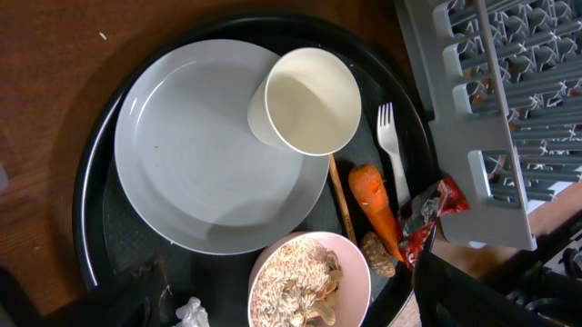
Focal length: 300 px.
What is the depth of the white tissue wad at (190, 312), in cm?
25.0
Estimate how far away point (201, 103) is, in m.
0.262
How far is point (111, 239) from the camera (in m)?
0.241
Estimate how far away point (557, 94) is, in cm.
43.6
